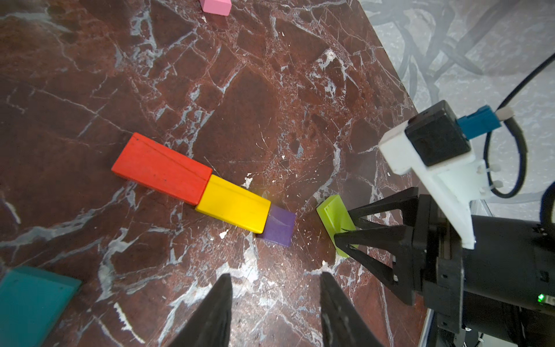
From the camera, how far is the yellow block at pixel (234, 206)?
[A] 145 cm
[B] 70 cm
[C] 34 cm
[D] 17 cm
[D]
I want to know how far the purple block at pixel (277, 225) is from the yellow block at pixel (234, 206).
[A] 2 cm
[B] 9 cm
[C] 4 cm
[C]
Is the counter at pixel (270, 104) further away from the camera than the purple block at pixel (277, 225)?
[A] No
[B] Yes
[B]
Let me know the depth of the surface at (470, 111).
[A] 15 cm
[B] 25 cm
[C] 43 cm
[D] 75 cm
[C]
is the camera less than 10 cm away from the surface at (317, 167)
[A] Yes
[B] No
[B]
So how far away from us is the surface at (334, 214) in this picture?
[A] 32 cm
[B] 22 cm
[B]
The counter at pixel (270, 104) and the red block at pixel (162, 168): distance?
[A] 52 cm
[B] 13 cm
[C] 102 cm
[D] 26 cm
[B]
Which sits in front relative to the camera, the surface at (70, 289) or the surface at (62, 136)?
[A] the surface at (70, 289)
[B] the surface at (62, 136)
[A]
